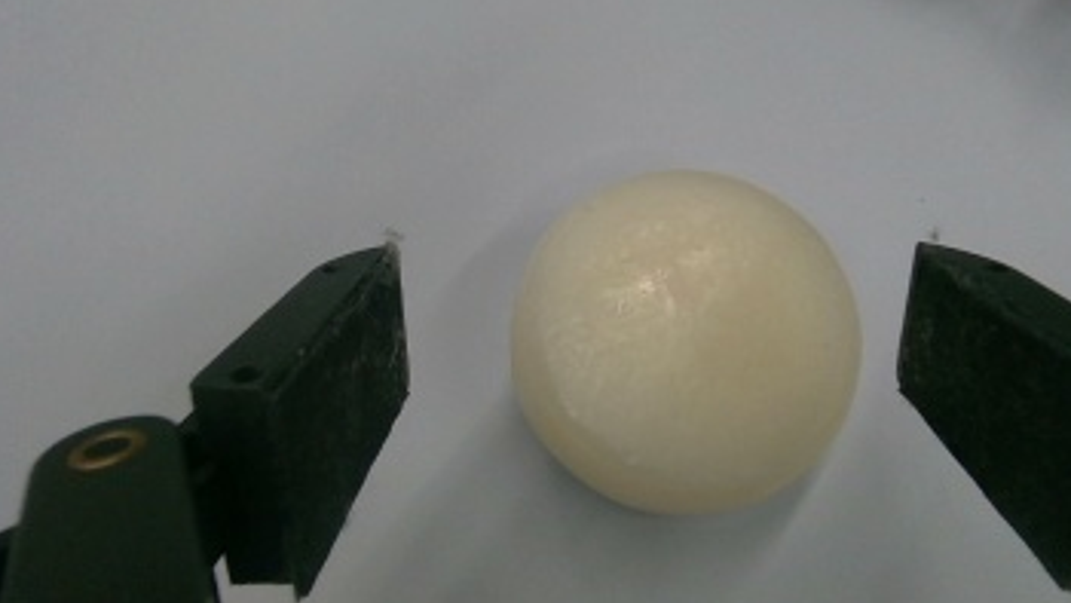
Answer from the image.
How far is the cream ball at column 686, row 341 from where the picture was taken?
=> 12 centimeters
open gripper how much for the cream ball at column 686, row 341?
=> 7 centimeters
